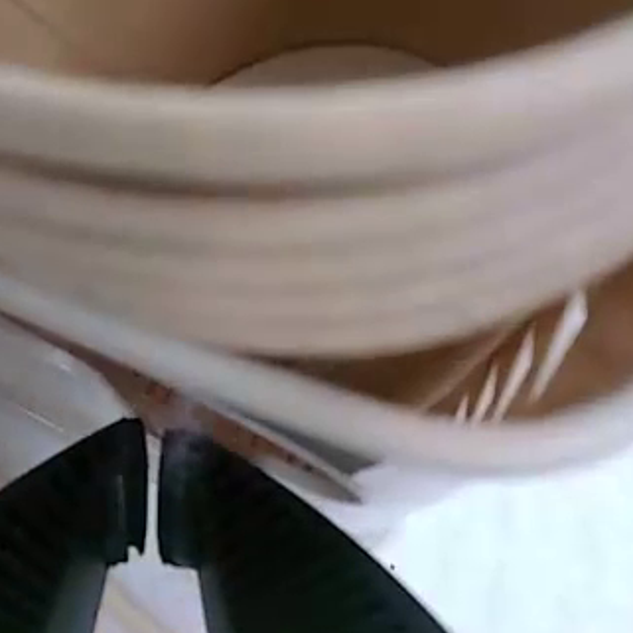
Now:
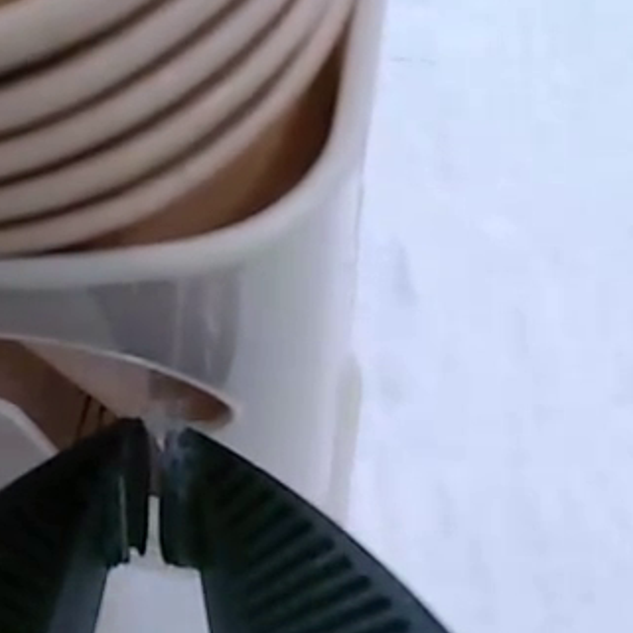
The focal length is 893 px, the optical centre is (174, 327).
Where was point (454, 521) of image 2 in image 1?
[566, 489]
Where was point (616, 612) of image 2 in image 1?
out of view
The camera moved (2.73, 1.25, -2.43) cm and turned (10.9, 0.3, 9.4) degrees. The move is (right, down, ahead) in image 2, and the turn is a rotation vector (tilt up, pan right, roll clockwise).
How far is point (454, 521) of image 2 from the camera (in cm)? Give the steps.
Same point in image 1: (566, 489)
Lens distortion: small
Without the rotation = (566, 489) rotated by (-10.9, -0.3, -9.4) degrees = (615, 601)
Parallax in x = 615 − 454 = 161 px
Pixels from centre = 615 − 174 = 441 px
Depth = (focal length × move right − pixels from centre × move ahead) / parallax = (893 × 2.73 − 441 × (-2.43)) / 161 = (2437.89 − (-1071.63)) / 161 = 3509.52 / 161 = 21.8 cm
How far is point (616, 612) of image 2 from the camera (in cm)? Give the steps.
Same point in image 1: out of view, so can't triangulate
Depth ≈ 20.4 cm
